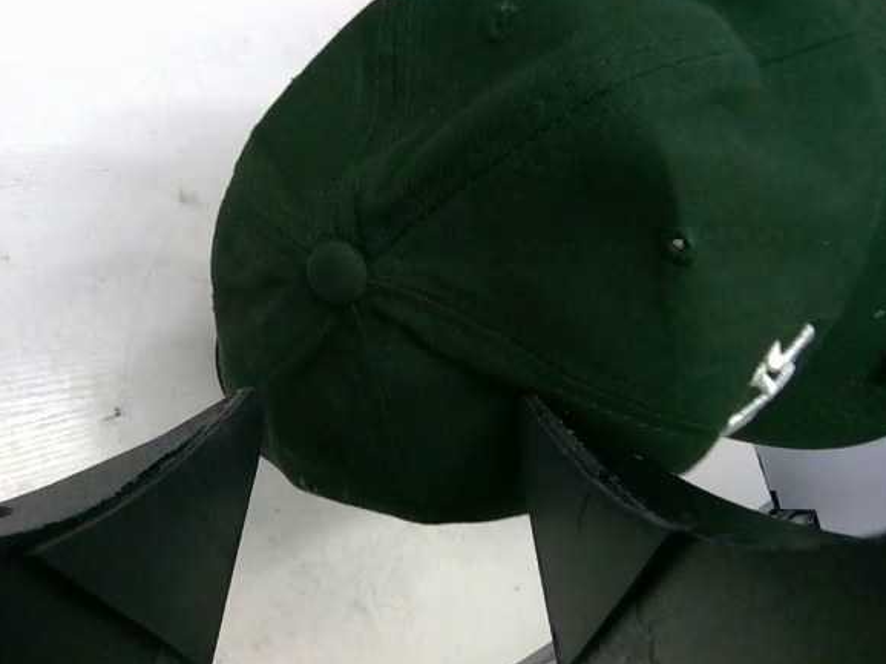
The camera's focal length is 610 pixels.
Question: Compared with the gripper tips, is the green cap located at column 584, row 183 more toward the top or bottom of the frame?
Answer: top

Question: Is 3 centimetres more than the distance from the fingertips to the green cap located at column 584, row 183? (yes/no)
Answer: no

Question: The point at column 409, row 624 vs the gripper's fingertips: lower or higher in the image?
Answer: lower

